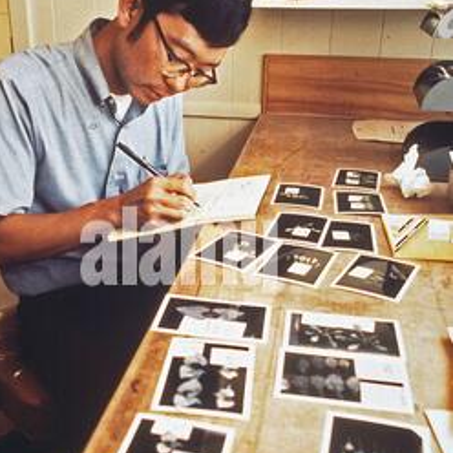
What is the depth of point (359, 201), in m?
1.415
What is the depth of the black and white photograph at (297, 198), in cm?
144.9
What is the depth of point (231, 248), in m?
1.186
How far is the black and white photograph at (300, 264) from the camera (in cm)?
113.0
